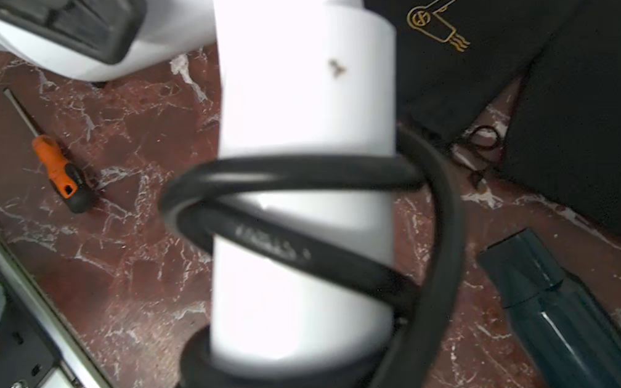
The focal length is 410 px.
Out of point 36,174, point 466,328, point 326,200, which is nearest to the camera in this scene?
point 326,200

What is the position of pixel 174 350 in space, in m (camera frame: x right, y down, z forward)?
(-0.124, 0.128, 0.396)

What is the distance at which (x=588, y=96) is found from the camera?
0.401 meters

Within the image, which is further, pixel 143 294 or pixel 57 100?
pixel 57 100

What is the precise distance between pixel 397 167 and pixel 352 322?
2.3 centimetres

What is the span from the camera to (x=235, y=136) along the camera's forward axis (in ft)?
0.226

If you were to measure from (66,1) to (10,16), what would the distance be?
16 millimetres

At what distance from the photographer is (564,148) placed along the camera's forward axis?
0.392m

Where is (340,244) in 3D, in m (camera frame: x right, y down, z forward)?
(0.004, 0.007, 0.066)

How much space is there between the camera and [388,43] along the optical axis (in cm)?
7.1

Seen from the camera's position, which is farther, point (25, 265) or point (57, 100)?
point (57, 100)

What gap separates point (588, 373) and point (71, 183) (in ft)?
1.480

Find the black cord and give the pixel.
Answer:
(307, 254)

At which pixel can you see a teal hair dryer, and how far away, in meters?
(594,362), 0.309 meters

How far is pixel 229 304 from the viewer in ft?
0.230

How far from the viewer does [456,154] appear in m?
0.410

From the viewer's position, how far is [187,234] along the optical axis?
0.231 ft

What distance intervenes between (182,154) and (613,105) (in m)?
0.425

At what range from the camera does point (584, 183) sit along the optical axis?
1.257 ft
